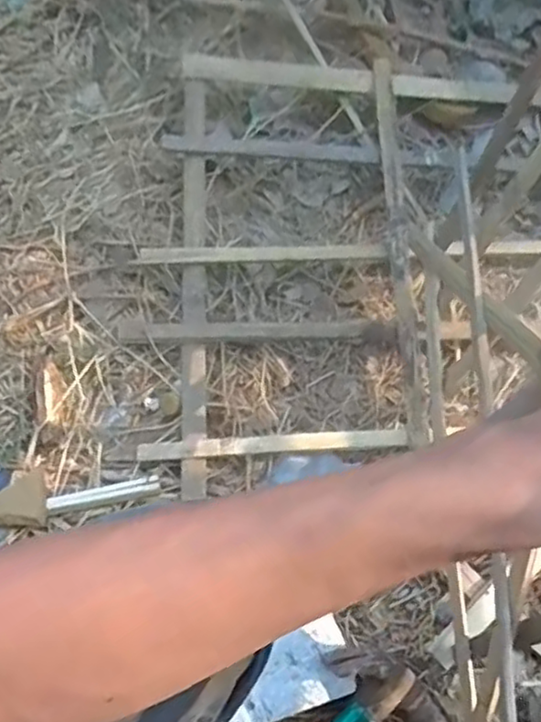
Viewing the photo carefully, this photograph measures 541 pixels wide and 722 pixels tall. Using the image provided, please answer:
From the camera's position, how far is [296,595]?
0.769 feet

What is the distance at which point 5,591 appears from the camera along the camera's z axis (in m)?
0.239

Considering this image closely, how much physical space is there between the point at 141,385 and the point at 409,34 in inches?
21.84

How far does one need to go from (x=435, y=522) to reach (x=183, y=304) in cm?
53.8

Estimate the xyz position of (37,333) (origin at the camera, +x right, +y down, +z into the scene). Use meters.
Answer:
(-0.234, -0.023, 0.736)

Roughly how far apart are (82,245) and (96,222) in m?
0.035

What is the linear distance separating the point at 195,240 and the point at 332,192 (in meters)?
0.177

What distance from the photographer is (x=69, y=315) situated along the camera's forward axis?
73.6cm

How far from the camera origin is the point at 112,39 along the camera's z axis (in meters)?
0.917

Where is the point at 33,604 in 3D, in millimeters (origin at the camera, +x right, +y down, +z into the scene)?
(-82, 84, 234)

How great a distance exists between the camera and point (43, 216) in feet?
2.616

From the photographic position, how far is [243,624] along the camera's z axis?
0.776 feet

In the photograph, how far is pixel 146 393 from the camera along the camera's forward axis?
0.705 m

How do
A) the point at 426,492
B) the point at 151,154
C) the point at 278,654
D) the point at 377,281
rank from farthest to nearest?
the point at 151,154
the point at 377,281
the point at 278,654
the point at 426,492

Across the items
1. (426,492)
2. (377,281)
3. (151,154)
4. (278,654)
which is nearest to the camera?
(426,492)

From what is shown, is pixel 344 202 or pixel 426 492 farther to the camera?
pixel 344 202

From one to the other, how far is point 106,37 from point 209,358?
17.65 inches

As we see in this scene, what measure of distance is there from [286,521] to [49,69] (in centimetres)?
81.3

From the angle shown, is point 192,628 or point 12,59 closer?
point 192,628

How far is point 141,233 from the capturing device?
810mm

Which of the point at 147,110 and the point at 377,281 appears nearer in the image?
the point at 377,281

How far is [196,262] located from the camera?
746 millimetres

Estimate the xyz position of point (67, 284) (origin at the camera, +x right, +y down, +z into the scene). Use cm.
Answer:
(-21.0, -7.5, 76.0)
